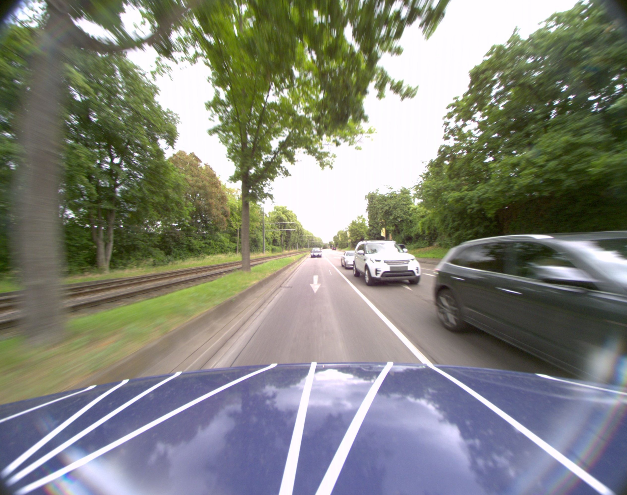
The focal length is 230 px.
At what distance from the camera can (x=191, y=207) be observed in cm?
2405

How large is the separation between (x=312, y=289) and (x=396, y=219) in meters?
33.0

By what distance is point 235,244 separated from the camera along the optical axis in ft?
122

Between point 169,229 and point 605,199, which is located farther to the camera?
point 169,229

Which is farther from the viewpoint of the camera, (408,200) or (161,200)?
(408,200)

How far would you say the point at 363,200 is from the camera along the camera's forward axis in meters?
42.4

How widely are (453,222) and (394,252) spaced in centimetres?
1538

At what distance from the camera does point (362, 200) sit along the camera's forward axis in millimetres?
42976

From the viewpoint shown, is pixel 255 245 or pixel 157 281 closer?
pixel 157 281

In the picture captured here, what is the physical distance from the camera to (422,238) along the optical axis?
33.4 meters

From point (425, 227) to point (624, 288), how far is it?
31.8 meters

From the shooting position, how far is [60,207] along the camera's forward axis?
41.2 ft

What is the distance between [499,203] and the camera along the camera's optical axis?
45.6ft

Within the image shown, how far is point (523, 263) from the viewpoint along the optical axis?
9.46 feet

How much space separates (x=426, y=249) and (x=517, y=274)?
31783 millimetres

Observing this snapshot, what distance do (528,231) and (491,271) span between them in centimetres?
1816

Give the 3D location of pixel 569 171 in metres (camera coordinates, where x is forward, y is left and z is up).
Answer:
(9.86, -11.20, 3.32)

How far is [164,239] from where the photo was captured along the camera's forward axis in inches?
964

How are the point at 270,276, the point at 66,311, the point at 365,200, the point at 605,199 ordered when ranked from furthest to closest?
the point at 365,200
the point at 605,199
the point at 270,276
the point at 66,311

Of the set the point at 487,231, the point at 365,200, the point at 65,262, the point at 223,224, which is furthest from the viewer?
the point at 365,200

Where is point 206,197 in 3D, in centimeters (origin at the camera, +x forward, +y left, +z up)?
(2520, 1189, 560)

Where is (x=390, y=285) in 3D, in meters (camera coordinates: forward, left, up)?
(8.31, -2.84, -1.39)

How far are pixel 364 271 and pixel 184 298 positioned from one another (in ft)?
22.0
